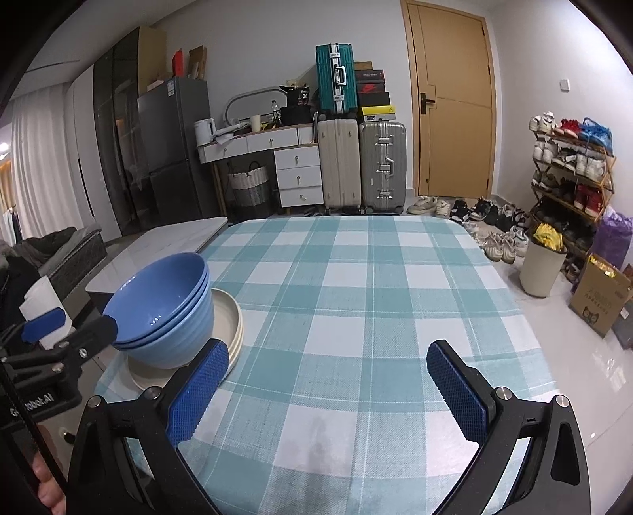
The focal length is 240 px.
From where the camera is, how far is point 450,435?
0.188m

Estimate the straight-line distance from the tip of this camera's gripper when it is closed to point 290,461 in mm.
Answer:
162

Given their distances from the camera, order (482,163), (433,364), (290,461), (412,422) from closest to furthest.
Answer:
(433,364) → (290,461) → (412,422) → (482,163)

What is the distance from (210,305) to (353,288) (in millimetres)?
236

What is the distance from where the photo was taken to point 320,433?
0.213 meters

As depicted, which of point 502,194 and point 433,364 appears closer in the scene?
point 433,364

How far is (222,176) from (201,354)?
2271 mm

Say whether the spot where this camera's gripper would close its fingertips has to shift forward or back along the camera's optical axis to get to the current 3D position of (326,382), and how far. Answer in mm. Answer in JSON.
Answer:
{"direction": "forward", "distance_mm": 137}

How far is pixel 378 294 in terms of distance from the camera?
0.390 metres

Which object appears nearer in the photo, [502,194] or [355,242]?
[355,242]

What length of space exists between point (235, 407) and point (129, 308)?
20.3 cm

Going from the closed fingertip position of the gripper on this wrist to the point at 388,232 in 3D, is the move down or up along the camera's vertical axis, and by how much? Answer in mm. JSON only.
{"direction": "up", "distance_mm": 140}

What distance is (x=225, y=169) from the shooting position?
196.4 centimetres

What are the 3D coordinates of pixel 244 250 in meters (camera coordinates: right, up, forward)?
(-0.199, 0.058, 0.558)

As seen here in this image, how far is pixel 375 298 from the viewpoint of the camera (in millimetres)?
382

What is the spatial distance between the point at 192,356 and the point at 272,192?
6.296ft

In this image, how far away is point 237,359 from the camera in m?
0.298

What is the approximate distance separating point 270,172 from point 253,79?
985 mm

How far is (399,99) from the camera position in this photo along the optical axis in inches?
67.12

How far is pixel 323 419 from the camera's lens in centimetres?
22.6

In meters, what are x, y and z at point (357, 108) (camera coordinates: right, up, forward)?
(0.221, 1.238, 1.492)

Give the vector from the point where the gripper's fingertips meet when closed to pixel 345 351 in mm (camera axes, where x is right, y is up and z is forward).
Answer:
(22, -62, 173)

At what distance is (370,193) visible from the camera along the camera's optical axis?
1.774 m

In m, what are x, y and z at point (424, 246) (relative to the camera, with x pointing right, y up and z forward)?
(0.217, 0.064, 0.512)

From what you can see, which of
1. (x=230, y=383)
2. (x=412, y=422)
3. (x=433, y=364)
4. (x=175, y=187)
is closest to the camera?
(x=433, y=364)

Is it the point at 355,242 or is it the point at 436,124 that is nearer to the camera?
the point at 355,242

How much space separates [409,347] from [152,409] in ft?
0.970
